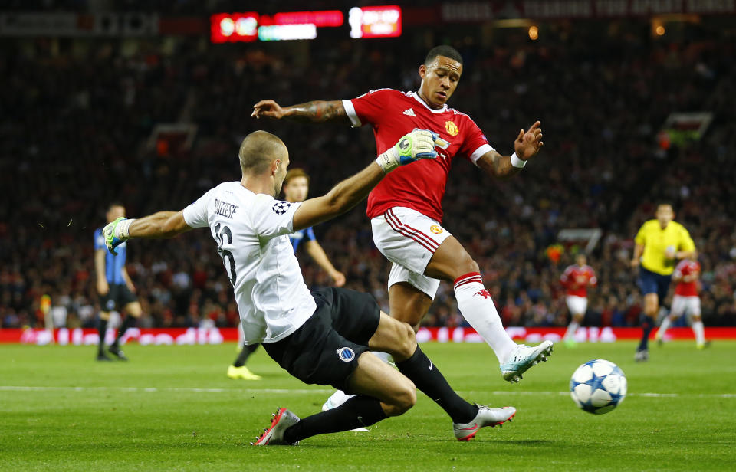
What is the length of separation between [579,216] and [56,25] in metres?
21.8

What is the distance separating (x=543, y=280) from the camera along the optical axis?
27.1m

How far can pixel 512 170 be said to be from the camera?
23.6 feet

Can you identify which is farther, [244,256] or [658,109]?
[658,109]

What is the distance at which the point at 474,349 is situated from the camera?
67.5ft

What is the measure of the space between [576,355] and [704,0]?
19.2 metres

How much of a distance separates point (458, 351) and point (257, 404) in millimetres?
10917

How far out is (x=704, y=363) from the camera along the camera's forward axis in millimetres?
14203

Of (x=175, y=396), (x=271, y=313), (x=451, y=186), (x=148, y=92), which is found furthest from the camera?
(x=148, y=92)

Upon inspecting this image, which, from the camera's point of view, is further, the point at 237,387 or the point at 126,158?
the point at 126,158

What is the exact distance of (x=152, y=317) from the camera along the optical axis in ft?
92.3

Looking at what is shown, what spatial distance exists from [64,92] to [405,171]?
34.2 meters

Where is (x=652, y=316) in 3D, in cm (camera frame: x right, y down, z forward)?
(439, 125, 1499)

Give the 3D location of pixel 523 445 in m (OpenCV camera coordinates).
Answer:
(0.96, 1.30, 6.02)

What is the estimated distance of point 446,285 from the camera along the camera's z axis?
92.1 feet

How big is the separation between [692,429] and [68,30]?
117 ft

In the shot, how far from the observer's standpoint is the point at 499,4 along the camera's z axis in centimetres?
3388

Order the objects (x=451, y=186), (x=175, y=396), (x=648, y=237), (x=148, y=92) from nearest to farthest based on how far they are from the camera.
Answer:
(x=175, y=396), (x=648, y=237), (x=451, y=186), (x=148, y=92)

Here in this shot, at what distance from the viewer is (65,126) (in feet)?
121

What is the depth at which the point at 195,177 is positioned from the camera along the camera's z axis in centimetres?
3450

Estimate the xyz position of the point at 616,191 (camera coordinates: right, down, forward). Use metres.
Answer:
(8.05, -1.43, 31.47)

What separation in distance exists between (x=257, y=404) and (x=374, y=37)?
2992 centimetres

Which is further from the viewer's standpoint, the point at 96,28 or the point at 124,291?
the point at 96,28
